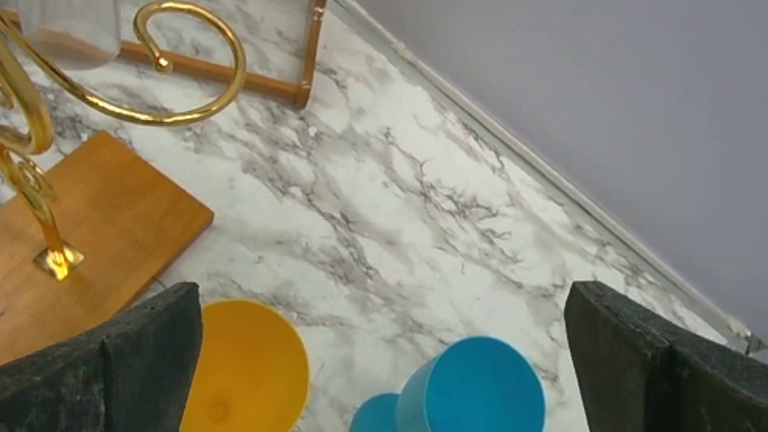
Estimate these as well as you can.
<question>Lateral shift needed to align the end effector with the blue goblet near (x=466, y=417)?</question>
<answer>0.047 m to the right.</answer>
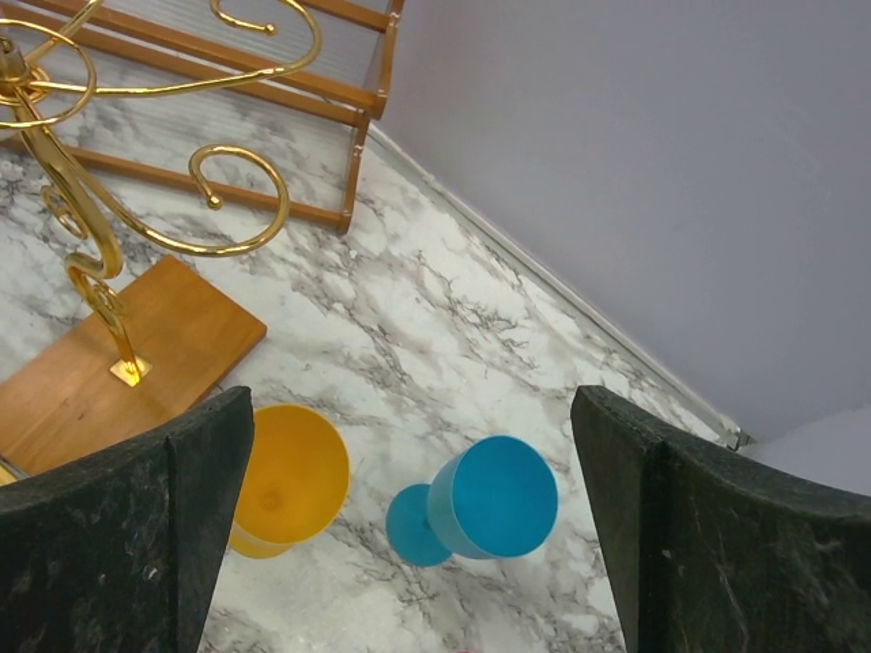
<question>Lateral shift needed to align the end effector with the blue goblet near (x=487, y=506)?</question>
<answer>0.049 m to the right.</answer>
